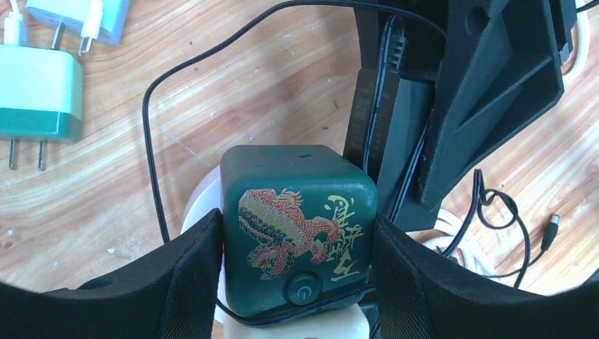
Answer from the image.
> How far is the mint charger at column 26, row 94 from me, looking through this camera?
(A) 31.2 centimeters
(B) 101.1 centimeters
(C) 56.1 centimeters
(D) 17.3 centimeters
(D) 17.3 centimeters
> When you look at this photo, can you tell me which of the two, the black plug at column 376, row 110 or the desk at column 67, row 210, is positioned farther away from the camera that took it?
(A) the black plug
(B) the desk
(B) the desk
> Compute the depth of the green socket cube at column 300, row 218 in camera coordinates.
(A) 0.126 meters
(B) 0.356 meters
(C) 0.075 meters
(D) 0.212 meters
(A) 0.126 meters
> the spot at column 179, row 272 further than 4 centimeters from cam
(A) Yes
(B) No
(A) Yes
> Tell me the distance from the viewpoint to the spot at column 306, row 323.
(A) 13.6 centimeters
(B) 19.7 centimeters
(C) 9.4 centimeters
(A) 13.6 centimeters
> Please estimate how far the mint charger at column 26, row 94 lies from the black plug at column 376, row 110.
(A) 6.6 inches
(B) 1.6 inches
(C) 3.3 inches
(A) 6.6 inches
